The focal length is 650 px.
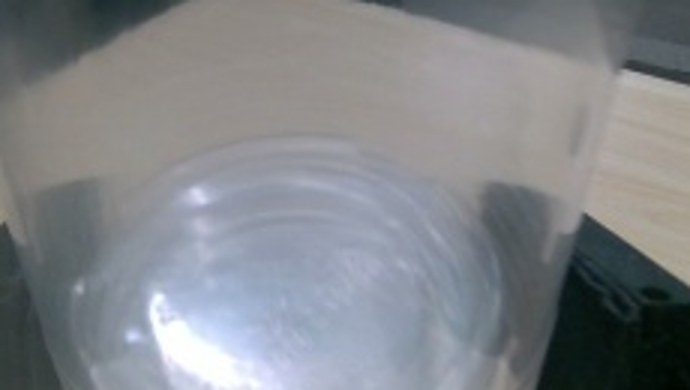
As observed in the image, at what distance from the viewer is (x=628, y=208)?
1.104 feet

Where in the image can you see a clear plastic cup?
[277,199]

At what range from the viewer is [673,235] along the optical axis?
32.2 cm

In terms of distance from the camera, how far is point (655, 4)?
166.4cm

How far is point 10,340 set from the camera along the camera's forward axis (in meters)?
0.067

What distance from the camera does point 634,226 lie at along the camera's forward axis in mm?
327

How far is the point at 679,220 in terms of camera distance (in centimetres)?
32.9
